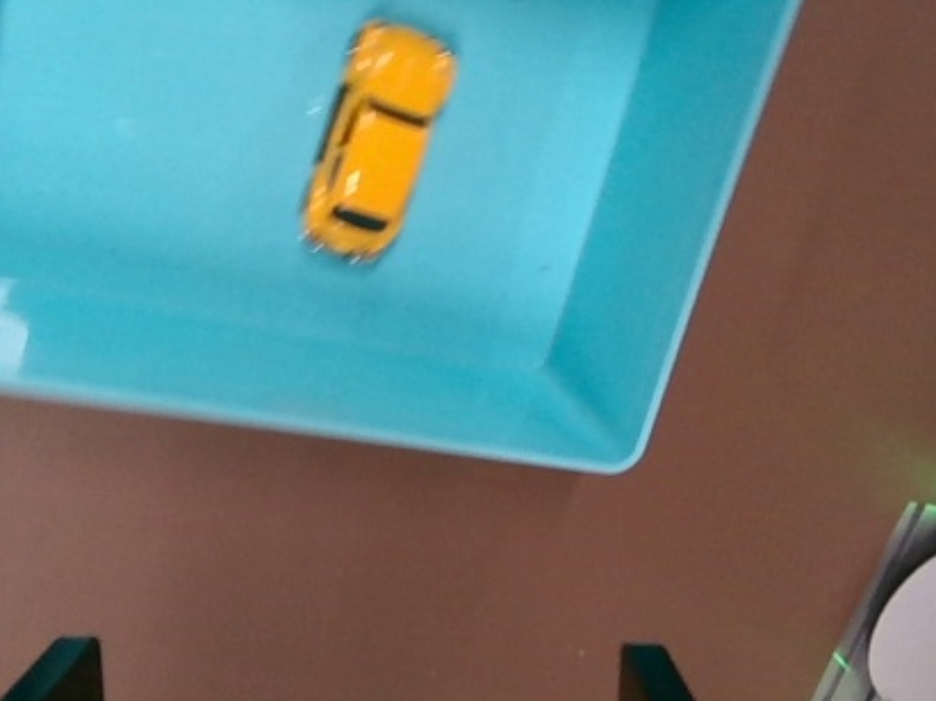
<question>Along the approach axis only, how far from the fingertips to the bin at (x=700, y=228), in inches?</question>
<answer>Close to 8.9 in.</answer>
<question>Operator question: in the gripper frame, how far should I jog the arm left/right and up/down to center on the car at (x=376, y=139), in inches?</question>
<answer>The alignment correction needed for the car at (x=376, y=139) in the tool frame is 0.4 in to the left and 4.8 in up.</answer>
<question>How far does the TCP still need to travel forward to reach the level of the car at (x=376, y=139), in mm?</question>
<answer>241 mm ahead.</answer>
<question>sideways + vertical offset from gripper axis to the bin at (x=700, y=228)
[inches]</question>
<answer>Move the gripper 5.1 in to the right and 3.3 in up.</answer>
